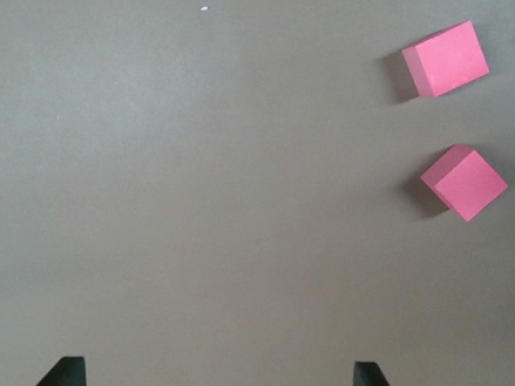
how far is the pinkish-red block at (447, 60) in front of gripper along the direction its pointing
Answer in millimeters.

335 mm.

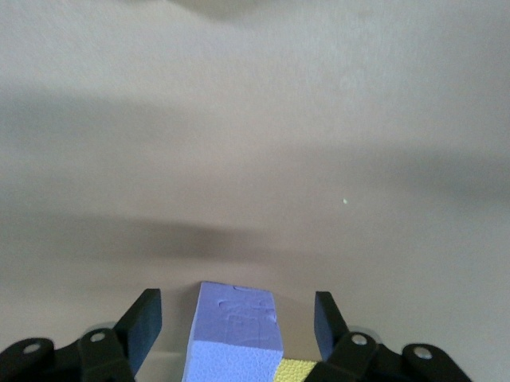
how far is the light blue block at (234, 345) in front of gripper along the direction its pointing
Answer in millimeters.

18 mm.

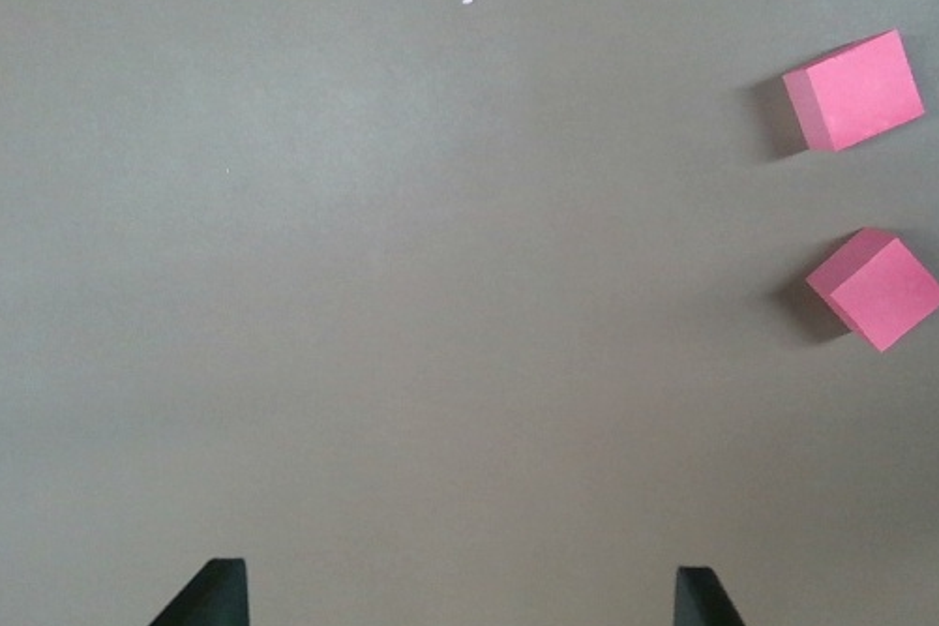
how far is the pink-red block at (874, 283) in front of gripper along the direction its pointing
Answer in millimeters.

352 mm.

